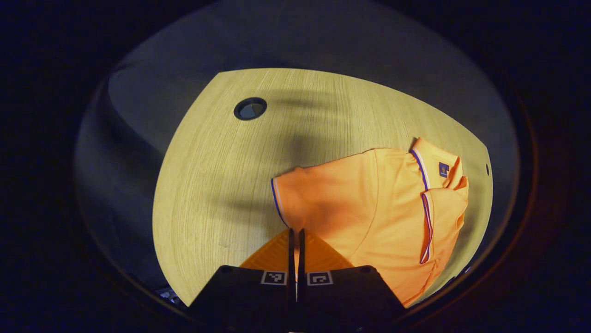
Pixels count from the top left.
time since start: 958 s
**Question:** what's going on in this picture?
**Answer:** a gripper with two small square markers is pointed at an orange shirt with striped trim lying on a wooden-looking table.

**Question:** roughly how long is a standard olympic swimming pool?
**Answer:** 50 metres

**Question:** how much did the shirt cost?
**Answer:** can't tell from the photo

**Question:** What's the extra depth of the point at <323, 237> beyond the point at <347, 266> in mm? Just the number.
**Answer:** 88

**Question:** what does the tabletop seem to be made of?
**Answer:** it looks like light wood or a wood-grain laminate.

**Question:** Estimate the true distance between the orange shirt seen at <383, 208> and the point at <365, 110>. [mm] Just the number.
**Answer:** 190

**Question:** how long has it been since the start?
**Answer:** it's been 958 seconds since the start.

